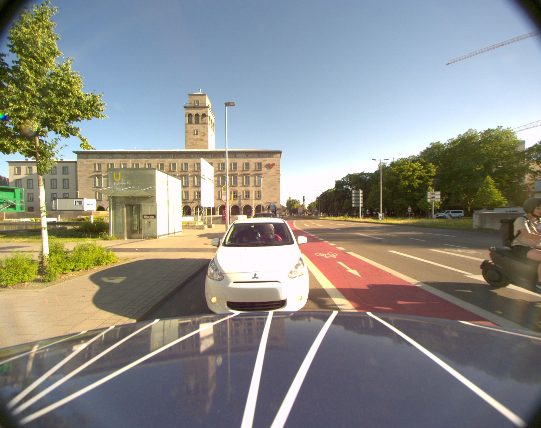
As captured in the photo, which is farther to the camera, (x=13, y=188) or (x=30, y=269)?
(x=13, y=188)

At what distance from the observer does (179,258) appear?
699 centimetres

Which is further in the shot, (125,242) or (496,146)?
(496,146)

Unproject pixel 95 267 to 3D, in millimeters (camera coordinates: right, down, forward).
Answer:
(-5050, 1475, 5453)

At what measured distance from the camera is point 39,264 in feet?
18.1

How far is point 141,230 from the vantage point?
11278 mm

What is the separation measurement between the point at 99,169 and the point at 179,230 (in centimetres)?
6372

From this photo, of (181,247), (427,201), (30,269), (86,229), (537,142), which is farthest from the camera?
(537,142)

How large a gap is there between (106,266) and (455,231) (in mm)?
19637

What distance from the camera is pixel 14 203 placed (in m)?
47.0

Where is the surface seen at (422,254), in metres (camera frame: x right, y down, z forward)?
(5.67, 1.43, 7.13)

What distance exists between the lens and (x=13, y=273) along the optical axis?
3.98 meters

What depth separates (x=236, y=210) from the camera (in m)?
59.7

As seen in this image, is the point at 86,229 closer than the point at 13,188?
Yes

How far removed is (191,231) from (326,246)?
12274 millimetres

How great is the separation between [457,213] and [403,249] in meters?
52.2

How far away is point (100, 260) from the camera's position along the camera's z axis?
5.62 meters

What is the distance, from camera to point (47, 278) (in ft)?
13.9

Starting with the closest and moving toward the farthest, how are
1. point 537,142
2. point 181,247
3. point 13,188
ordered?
point 181,247
point 13,188
point 537,142

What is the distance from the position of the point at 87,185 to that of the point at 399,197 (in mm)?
93241

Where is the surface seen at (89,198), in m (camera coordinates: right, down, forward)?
(-43.59, -4.22, 45.34)

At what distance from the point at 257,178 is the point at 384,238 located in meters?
47.5

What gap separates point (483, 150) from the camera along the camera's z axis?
51.9 m
